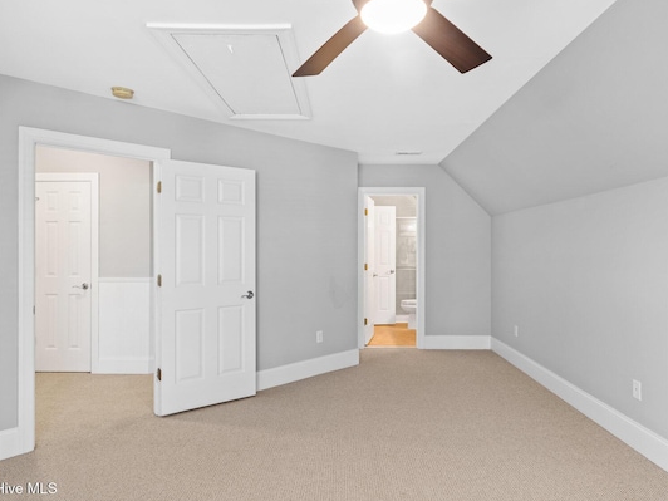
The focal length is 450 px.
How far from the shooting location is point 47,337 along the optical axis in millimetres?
4788

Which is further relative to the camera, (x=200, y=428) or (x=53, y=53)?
(x=200, y=428)

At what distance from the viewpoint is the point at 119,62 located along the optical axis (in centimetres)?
273

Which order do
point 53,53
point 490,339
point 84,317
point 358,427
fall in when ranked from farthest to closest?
point 490,339 > point 84,317 > point 358,427 > point 53,53

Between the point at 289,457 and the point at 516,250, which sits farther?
the point at 516,250

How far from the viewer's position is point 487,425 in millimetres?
3344

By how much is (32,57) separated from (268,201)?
2.17 metres

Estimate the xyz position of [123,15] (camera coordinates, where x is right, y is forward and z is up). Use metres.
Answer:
(-1.02, 2.19, 1.14)

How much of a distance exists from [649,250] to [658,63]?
4.21 feet

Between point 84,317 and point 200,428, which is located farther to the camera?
point 84,317

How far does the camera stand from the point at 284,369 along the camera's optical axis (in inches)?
175

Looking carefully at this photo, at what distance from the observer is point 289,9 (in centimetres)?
209

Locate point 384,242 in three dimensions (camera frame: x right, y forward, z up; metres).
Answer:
(0.86, 7.46, 0.13)

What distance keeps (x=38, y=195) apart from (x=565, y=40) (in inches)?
199

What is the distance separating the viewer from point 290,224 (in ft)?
15.0

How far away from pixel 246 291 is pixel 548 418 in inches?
106

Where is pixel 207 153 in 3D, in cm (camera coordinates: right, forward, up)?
(-111, 397, 86)

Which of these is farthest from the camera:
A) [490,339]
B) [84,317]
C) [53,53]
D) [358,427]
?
[490,339]

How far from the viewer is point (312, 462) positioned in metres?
2.80

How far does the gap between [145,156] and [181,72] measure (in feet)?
3.20

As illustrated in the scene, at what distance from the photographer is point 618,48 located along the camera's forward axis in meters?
2.15

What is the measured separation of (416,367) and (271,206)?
2.40m

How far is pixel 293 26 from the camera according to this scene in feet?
7.40
